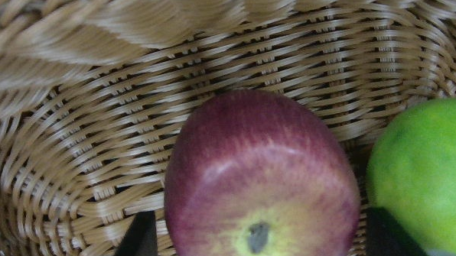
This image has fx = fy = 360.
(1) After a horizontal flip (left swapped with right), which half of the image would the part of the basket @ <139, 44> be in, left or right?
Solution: right
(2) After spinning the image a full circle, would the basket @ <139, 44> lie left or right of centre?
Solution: left
